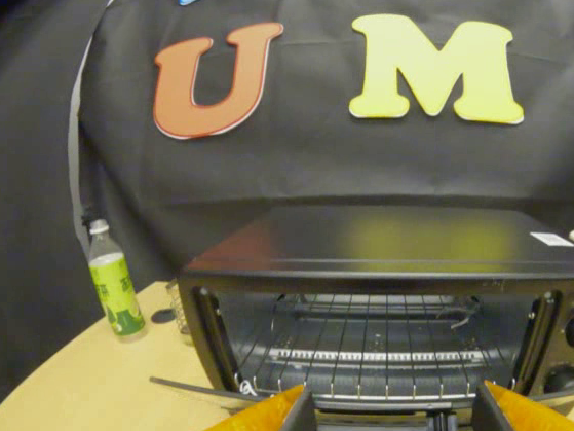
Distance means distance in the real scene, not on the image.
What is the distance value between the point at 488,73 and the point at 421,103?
168 mm

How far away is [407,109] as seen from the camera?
0.56 meters

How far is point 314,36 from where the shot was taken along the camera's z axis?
60.0 centimetres

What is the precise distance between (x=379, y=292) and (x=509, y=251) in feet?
0.36

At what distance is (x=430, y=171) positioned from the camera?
556mm

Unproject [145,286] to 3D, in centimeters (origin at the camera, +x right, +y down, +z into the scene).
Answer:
(-36.2, 17.4, 74.4)

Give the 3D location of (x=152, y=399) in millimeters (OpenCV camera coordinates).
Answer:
(-183, 228, 311)

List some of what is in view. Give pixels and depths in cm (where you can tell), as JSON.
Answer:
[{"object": "worktop", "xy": [56, 416]}, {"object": "green-labelled bottle", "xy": [115, 280], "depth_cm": 42.9}, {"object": "wire rack", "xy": [370, 344]}, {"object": "toaster oven", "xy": [399, 302]}]

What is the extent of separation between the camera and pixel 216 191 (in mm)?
657

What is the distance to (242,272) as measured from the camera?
211 millimetres

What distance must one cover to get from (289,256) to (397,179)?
1.339ft

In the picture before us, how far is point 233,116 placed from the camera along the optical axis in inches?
25.18

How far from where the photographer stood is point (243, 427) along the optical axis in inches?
3.95

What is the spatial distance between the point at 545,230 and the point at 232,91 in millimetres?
622

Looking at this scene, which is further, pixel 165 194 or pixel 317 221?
pixel 165 194

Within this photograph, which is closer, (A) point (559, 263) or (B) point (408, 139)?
(A) point (559, 263)

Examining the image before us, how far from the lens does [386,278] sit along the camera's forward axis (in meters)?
0.18

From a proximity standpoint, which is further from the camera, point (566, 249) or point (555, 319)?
point (566, 249)
